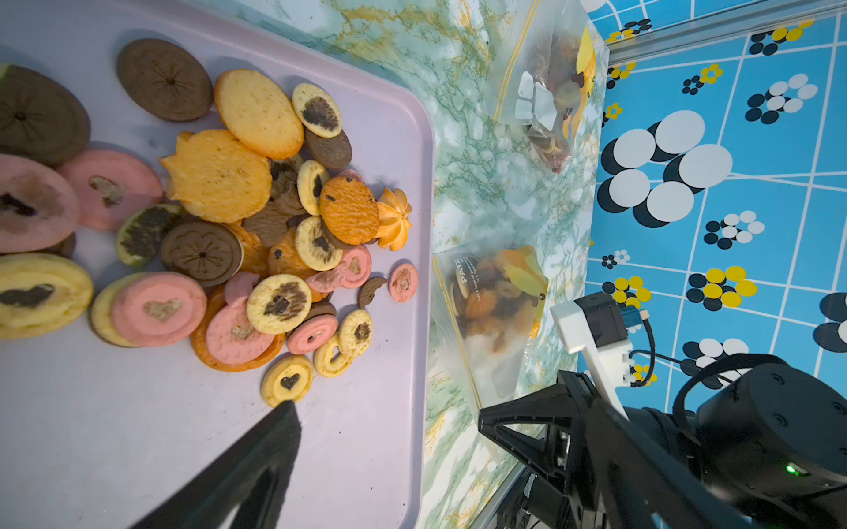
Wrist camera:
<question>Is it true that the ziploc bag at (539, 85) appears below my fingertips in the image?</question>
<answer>No.</answer>
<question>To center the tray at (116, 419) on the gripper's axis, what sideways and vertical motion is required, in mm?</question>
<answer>To line the gripper up with the tray at (116, 419) in its own frame, it should move 147mm to the left and 39mm down.</answer>
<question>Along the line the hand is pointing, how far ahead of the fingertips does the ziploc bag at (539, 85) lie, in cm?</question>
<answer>33.2cm more.</answer>
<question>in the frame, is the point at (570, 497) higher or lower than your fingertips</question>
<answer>In the frame, the point at (570, 497) appears lower than the fingertips.</answer>
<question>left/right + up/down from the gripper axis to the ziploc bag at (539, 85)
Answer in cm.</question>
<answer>The sideways and vertical offset from the gripper's axis to the ziploc bag at (539, 85) is 12.1cm to the right and 9.1cm up.</answer>
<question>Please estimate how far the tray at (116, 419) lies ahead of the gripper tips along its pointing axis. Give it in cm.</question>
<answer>Approximately 2.6cm.</answer>
